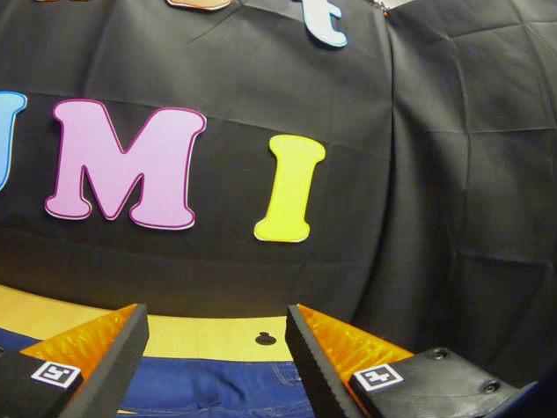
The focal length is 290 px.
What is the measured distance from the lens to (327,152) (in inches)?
27.53

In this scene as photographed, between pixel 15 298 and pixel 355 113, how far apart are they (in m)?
1.07

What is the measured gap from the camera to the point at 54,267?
48.8 centimetres

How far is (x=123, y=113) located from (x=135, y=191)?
7.39 inches

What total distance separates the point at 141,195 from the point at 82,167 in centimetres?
14.4

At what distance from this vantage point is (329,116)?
2.222 ft

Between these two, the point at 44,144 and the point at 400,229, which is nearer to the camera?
the point at 44,144

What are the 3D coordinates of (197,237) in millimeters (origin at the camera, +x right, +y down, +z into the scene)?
(-178, 74, 606)

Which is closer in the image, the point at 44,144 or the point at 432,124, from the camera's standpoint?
the point at 44,144

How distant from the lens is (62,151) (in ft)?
1.43

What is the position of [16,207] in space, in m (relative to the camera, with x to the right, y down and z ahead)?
(-0.563, 0.014, 0.416)

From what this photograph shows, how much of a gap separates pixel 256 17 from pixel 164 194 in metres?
0.53

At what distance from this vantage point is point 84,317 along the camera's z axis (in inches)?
19.89

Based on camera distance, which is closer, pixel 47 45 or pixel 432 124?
pixel 47 45

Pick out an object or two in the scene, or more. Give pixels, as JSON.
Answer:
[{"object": "jeans", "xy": [215, 404]}]

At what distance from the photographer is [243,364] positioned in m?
0.51

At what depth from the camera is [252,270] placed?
687mm

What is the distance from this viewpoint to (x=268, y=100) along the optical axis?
0.59m
